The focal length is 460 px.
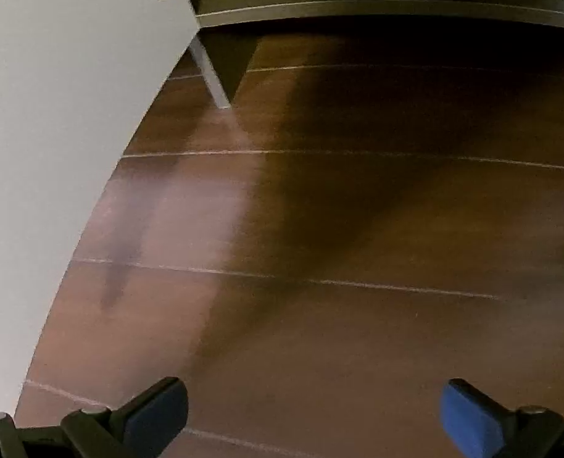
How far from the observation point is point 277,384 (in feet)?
1.107

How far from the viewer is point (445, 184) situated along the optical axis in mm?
400

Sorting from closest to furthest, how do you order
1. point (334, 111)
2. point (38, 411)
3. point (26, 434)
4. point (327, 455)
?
point (26, 434) → point (327, 455) → point (38, 411) → point (334, 111)

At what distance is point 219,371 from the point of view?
13.95 inches

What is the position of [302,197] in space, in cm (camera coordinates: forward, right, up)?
(42.7, 1.9, 2.9)

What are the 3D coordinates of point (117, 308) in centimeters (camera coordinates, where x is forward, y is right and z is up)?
(41.3, -15.7, -7.2)

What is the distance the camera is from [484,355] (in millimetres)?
309

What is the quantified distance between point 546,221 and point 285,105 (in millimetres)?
299

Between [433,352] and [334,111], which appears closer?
[433,352]

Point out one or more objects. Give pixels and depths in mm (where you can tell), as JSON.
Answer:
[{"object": "dark cabinet shelf", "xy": [377, 8]}, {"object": "bare dark-brown plank floor", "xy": [315, 245], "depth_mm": 396}]

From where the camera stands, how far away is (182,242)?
434mm

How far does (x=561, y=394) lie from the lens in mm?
276

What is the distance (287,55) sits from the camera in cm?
55.7

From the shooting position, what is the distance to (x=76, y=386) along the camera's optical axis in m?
0.380

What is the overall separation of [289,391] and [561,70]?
46.3 cm

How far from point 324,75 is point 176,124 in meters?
0.184

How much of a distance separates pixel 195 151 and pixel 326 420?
31.7 centimetres

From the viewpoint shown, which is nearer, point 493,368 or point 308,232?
point 493,368
